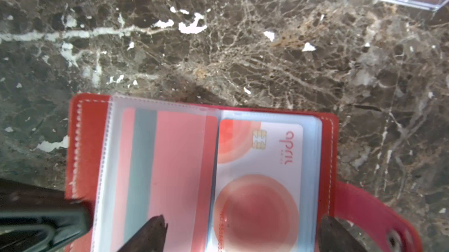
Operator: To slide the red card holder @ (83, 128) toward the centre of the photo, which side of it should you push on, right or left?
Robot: left
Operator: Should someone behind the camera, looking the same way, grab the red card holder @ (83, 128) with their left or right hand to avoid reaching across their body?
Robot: left
